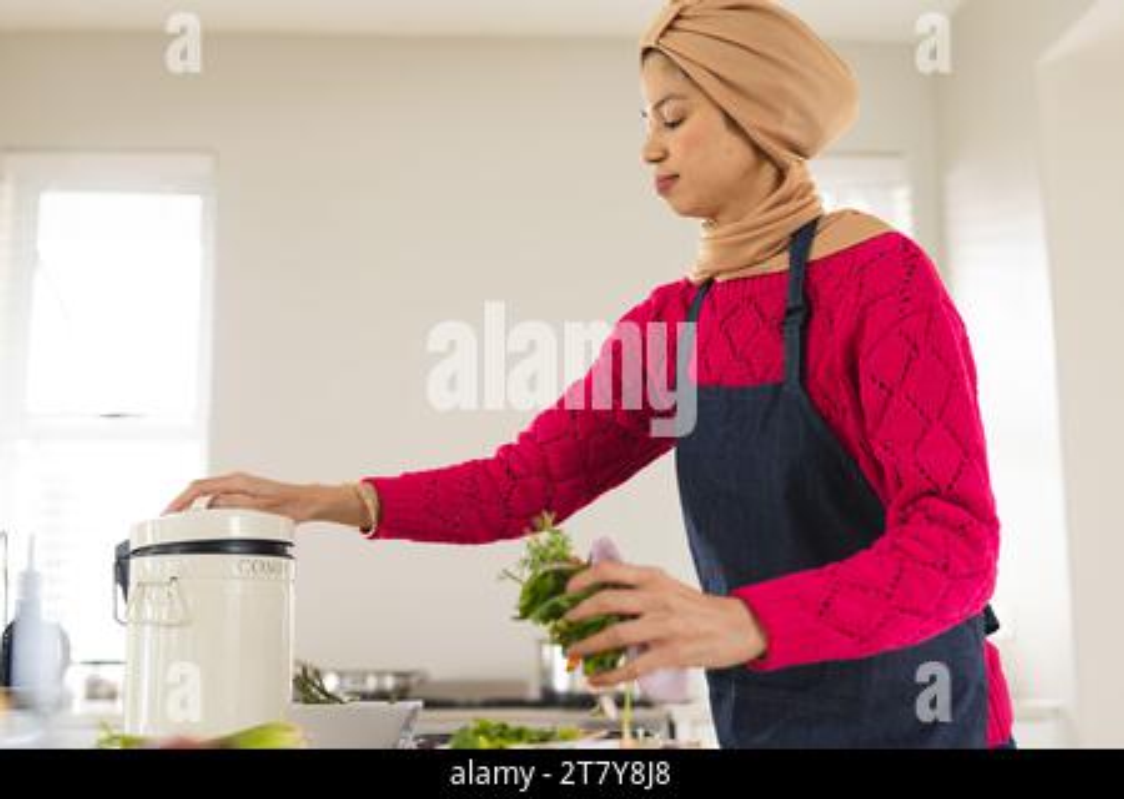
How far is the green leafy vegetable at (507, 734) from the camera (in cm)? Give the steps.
Opposite edges: (451, 734), (581, 733)
Real size ≈ 9.3 cm
Apparent size = sqrt((581 - 451)^2 + (734 - 733)^2) = 130 px
Focal length ≈ 1300 px
Depth = focal length * real size / apparent size = 1300 * 9.3 / 130 = 93.0 cm
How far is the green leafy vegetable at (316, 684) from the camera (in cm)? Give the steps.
Opposite edges: (294, 697), (346, 697)
Real size ≈ 4.8 cm
Apparent size = 346 - 294 = 52 px
Depth = focal length * real size / apparent size = 1300 * 4.8 / 52 = 120.0 cm
